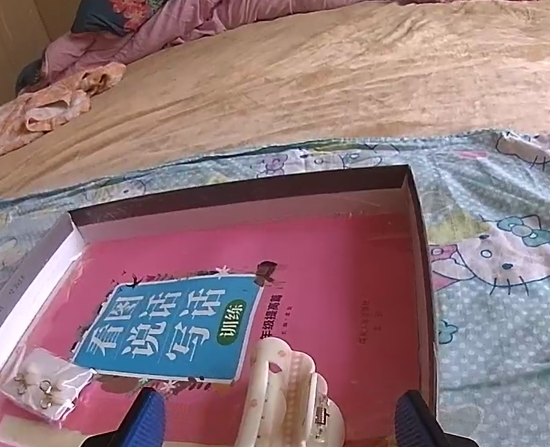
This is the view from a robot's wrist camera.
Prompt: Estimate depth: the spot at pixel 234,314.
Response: approximately 9.9 inches

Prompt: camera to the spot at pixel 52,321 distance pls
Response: approximately 11.7 inches

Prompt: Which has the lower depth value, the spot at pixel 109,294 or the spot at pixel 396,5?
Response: the spot at pixel 109,294

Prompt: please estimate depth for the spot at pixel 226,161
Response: approximately 17.4 inches

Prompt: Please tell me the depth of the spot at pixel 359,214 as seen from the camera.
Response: approximately 12.1 inches

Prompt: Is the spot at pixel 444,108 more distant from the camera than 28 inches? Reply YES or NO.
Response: NO

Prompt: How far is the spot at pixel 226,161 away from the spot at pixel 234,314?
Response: approximately 8.9 inches

